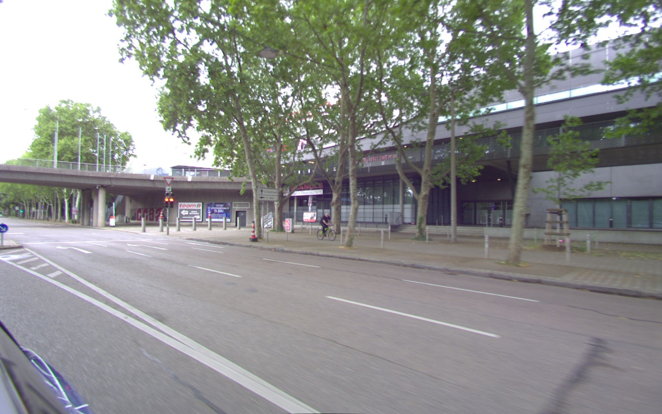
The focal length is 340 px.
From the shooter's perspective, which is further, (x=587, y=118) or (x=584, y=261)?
(x=587, y=118)

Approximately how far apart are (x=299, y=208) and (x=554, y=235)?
35902 mm

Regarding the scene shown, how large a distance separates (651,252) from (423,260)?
1186 cm

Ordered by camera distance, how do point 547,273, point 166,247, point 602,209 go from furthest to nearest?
point 602,209 → point 166,247 → point 547,273

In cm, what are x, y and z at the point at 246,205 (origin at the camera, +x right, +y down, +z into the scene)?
(-1088, -1, 4735)

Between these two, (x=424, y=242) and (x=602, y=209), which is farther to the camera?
(x=602, y=209)

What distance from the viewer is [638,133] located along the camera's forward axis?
16.7 m

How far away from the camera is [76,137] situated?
56946 mm

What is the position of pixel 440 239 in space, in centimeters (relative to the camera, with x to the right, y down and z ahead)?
(837, 239, 2506)

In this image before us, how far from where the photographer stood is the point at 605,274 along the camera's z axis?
34.0 ft

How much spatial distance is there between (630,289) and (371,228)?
924 inches

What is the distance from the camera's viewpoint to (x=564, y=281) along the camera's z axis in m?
9.33

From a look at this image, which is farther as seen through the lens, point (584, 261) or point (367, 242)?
point (367, 242)

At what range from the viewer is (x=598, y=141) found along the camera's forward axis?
66.3ft

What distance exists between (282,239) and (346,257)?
11.5 metres

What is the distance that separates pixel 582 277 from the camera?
9881 millimetres

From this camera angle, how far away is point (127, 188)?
44.3 meters

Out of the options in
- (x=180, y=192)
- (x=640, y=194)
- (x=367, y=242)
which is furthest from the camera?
(x=180, y=192)

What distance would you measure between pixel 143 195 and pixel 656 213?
60810 mm

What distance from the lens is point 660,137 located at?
1850 cm

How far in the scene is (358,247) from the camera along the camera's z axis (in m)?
18.5

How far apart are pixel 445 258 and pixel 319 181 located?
2494 centimetres

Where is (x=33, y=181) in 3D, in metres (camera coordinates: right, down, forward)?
(-34.12, -2.80, 40.22)
